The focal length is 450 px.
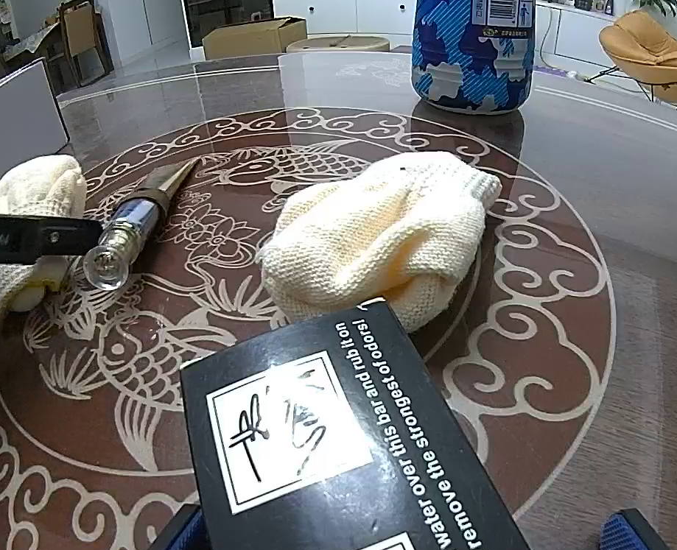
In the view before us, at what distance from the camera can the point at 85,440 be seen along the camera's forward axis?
14.0cm

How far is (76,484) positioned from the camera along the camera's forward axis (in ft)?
0.414

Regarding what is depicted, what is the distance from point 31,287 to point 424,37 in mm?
285

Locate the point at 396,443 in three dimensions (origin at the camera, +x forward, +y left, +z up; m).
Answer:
(0.093, -0.012, -0.037)

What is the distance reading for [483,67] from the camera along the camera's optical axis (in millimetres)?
280

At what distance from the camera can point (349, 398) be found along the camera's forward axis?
10.4 cm

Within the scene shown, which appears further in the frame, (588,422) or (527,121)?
(527,121)

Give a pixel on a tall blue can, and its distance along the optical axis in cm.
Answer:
(474, 1), 25.3 cm

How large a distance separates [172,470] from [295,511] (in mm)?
64

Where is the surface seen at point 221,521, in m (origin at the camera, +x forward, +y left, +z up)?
(0.084, 0.027, -0.051)

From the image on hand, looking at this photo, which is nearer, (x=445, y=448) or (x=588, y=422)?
(x=445, y=448)

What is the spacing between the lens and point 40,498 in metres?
0.123

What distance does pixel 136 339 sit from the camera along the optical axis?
0.174 metres

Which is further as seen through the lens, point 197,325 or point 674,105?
point 674,105

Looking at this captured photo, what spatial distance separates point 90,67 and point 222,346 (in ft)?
15.802

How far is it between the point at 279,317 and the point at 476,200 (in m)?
0.087

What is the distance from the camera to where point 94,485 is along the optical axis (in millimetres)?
126

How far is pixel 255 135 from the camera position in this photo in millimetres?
315

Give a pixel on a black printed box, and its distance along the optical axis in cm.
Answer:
(370, 539), 7.7 cm
